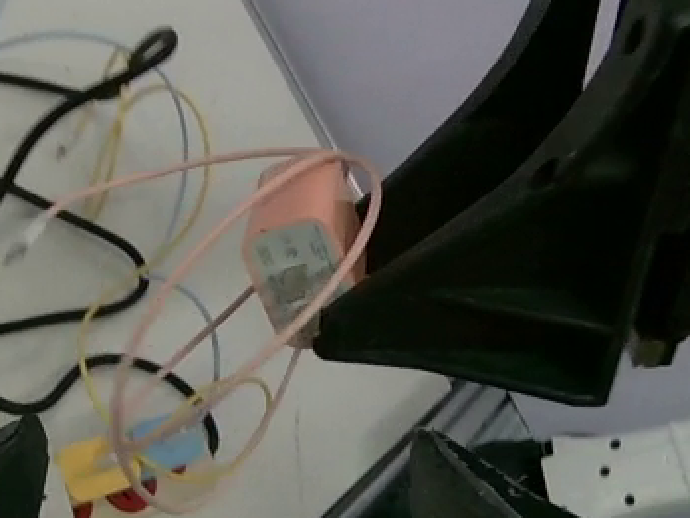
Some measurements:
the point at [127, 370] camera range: 47.7 centimetres.
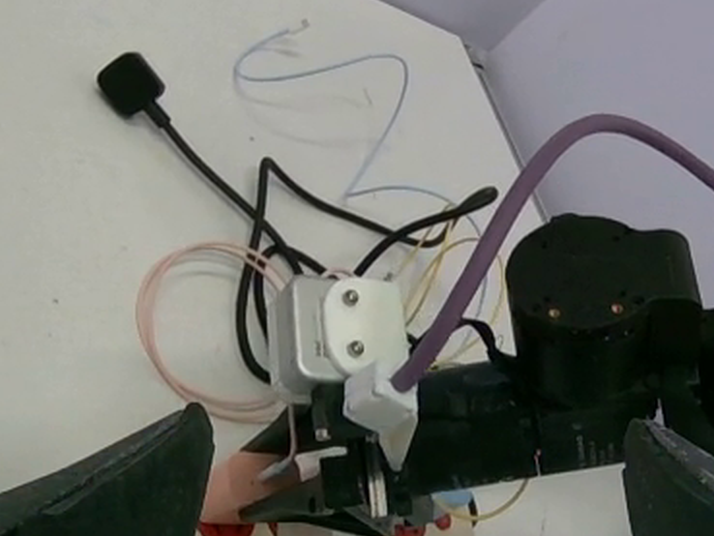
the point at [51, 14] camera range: 58.3 centimetres.
